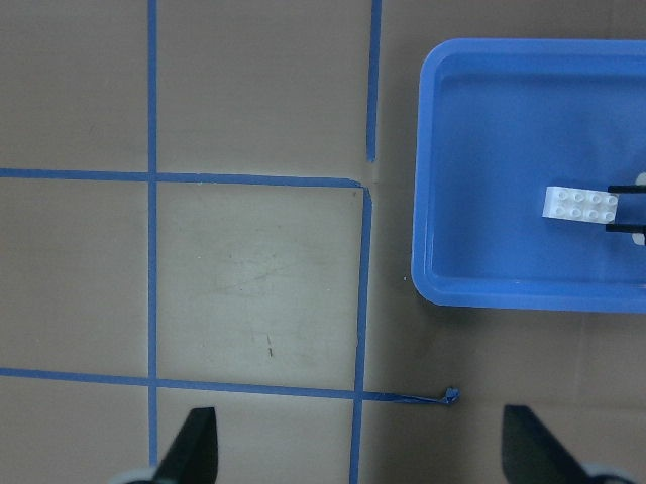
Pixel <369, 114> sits 50.1 cm from the camera.
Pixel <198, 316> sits 53.9 cm from the camera.
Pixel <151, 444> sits 56.0 cm from the camera.
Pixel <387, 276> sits 51.8 cm from the camera.
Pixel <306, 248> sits 52.1 cm from the camera.
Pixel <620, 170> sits 48.5 cm from the camera.
